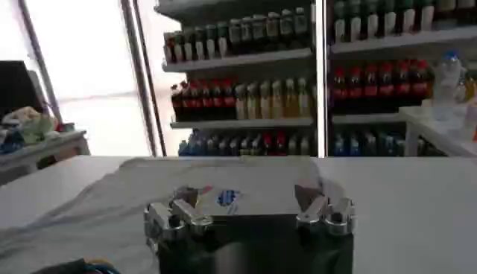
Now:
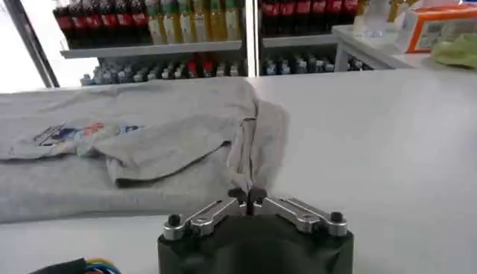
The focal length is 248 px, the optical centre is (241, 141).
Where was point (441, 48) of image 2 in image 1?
out of view
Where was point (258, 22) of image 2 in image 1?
[328, 103]
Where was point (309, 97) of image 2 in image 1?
[368, 180]
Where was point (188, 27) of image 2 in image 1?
[267, 108]
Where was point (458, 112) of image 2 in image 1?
out of view
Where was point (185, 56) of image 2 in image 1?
[262, 129]
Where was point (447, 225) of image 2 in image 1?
out of view
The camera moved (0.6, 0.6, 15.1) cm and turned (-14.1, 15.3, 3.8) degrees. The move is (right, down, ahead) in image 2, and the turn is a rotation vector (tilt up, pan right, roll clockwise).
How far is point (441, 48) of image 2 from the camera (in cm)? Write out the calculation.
Same point in image 1: out of view, so can't triangulate
Depth by eye ≈ 51.3 cm
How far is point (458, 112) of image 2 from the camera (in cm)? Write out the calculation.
Same point in image 1: out of view, so can't triangulate
Depth by eye ≈ 33.9 cm
